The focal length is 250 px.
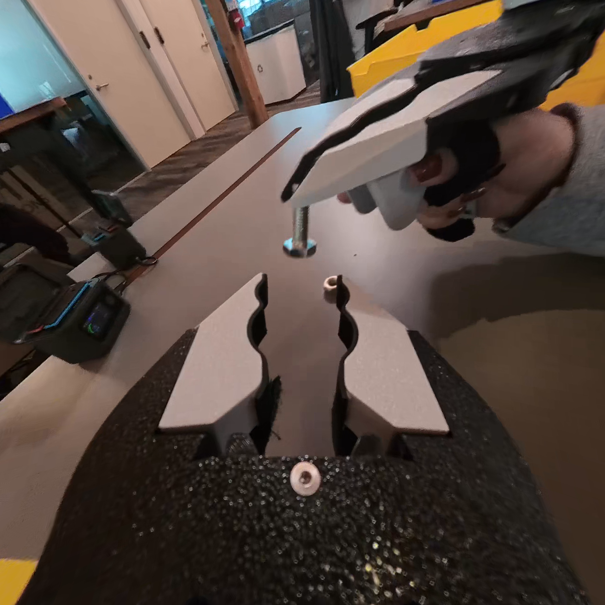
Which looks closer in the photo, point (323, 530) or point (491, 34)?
point (323, 530)

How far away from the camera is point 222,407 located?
67mm

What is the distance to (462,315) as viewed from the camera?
7.27 inches

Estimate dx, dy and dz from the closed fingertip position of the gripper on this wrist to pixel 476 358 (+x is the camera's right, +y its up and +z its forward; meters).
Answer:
(0.111, -0.051, 0.010)

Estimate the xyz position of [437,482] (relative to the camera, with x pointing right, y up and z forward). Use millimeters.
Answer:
(26, -35, 49)

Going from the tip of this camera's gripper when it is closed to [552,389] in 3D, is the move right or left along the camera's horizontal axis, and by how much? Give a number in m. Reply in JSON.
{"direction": "right", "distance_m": 0.139}

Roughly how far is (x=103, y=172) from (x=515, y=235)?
13.947ft

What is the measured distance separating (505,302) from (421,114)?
0.145 meters

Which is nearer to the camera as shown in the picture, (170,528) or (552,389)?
(170,528)

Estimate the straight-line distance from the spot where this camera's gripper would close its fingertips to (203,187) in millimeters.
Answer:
469

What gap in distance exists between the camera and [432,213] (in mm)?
174

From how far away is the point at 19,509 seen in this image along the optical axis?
0.592 ft

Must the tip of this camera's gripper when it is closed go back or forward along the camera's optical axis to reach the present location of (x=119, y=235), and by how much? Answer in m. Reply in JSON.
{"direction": "forward", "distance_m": 0.199}

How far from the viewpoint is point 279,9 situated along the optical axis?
3.693 m

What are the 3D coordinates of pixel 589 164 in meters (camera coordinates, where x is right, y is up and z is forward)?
(0.150, 0.073, 0.133)

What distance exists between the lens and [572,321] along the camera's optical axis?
0.161 metres

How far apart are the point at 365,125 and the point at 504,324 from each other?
0.155 m

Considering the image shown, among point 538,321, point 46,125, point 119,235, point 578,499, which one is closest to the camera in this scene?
point 578,499

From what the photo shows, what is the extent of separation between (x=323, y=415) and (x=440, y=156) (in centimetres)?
15.9

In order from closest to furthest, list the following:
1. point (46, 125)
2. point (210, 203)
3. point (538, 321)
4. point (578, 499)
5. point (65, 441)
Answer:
point (578, 499), point (538, 321), point (65, 441), point (210, 203), point (46, 125)

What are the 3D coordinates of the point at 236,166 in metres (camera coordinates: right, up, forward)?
(-0.142, 0.293, 0.545)

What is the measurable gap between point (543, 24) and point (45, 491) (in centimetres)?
39.8

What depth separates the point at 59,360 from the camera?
0.919 feet

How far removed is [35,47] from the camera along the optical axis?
2488mm

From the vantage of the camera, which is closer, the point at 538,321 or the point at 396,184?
the point at 396,184

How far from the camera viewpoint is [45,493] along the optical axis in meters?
0.184

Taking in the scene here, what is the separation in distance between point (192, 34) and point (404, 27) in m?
3.809
